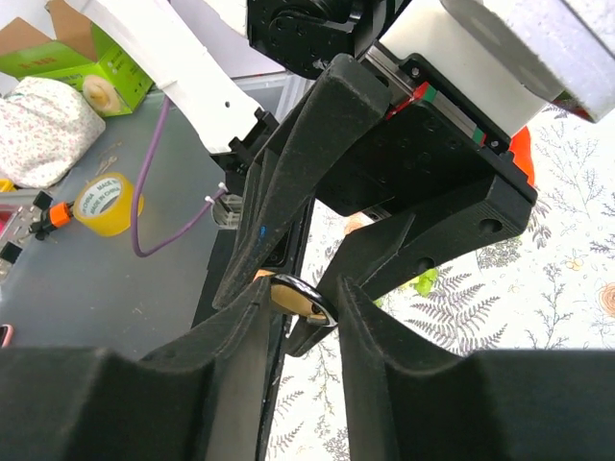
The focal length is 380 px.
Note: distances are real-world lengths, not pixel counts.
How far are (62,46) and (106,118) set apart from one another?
167mm

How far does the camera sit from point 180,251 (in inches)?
21.61

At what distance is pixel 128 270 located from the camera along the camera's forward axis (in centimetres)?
55.6

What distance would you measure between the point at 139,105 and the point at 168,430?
2.843 feet

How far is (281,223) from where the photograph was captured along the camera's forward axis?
0.497 feet

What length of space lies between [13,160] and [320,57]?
2.343 feet

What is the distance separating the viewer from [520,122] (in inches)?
4.94

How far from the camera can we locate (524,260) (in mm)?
409

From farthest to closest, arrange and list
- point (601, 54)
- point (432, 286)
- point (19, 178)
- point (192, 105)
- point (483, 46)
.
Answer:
point (19, 178)
point (432, 286)
point (192, 105)
point (483, 46)
point (601, 54)

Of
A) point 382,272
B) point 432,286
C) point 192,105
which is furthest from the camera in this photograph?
point 432,286

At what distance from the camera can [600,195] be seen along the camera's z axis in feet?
1.39

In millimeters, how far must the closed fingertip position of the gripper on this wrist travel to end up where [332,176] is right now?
60

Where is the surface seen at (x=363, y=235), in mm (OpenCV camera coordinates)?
(27, 1, 184)

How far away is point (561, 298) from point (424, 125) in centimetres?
34.9

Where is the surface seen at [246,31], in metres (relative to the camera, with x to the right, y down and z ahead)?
(-0.037, -0.123, 0.226)

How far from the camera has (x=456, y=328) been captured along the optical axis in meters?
0.39

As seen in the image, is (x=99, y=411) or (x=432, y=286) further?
(x=432, y=286)

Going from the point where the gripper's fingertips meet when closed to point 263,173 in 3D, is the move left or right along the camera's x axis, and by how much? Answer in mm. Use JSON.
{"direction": "left", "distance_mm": 19}

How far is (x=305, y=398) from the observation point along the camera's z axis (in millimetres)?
395

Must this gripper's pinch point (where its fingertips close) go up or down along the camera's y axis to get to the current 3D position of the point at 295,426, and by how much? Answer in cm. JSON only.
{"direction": "down", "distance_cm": 17.7}

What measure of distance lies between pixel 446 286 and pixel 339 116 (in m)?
0.34

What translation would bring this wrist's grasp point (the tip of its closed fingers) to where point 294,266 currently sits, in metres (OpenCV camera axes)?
(-0.016, 0.022, 0.335)

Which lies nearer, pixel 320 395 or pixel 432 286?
pixel 320 395

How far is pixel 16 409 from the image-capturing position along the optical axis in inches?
1.23

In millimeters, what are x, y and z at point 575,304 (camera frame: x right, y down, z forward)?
(267, 70, 374)

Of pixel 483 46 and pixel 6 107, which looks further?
pixel 6 107

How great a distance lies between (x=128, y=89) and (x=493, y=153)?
80.0cm
